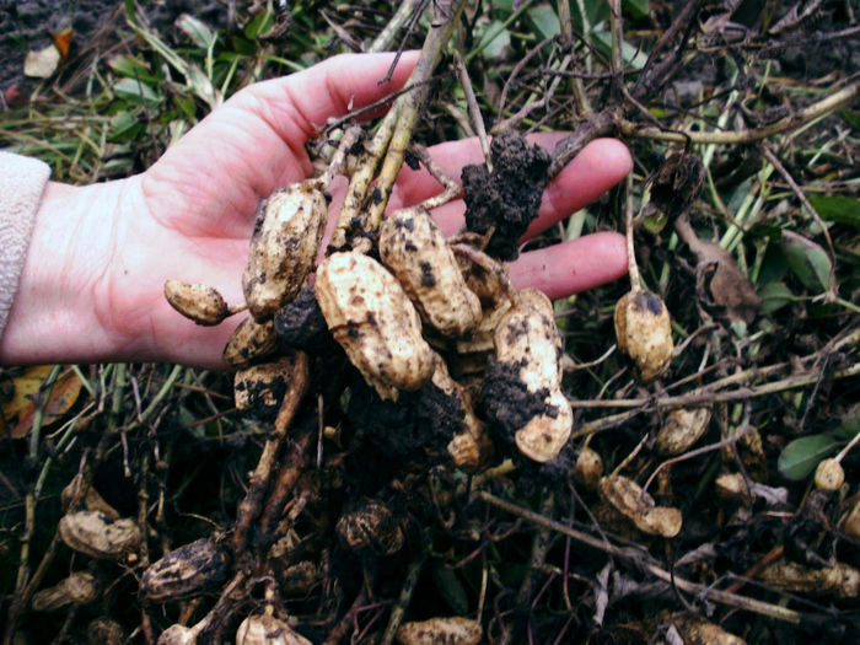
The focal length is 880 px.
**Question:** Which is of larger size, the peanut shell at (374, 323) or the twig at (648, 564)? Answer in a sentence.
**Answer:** The twig wins.

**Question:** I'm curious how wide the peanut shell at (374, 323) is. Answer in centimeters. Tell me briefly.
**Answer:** roughly 2.2 cm

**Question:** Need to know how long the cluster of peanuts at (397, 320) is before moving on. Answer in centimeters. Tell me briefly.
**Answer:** around 11.7 cm

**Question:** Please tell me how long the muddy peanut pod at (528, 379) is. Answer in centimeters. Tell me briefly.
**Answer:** Around 5.0 cm, longest side.

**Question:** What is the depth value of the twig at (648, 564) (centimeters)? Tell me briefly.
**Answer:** About 31.3 cm from the camera.

